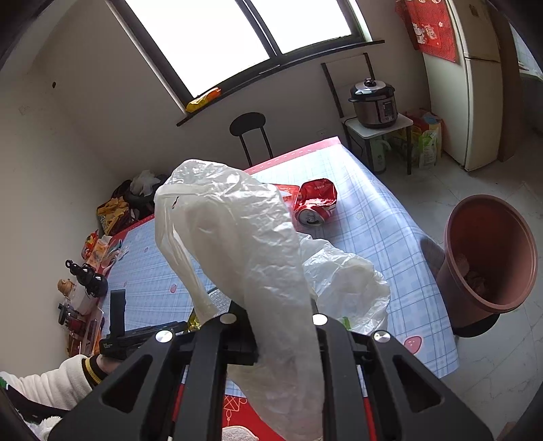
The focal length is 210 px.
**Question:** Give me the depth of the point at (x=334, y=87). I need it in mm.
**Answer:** It's roughly 1144 mm from the lens.

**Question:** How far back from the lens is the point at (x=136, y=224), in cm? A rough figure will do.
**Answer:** Roughly 92 cm.

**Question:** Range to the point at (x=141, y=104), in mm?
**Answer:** 1058 mm from the camera.

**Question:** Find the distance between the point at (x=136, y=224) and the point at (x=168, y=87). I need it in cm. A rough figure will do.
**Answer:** Approximately 94 cm.

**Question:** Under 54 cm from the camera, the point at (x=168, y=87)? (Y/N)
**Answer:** N

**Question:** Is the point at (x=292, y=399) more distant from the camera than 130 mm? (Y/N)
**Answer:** N

